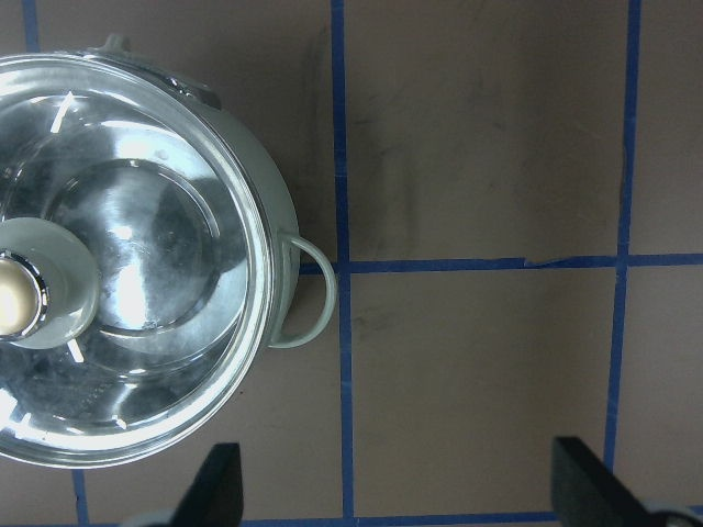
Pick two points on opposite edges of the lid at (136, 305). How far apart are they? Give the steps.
Actual size ≈ 23.1 cm
Edge pixels: (136, 74), (136, 458)
Size in pixels = 458 − 74 = 384 px
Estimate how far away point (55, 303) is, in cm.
24.8
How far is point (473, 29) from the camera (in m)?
0.402
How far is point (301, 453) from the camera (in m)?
0.456
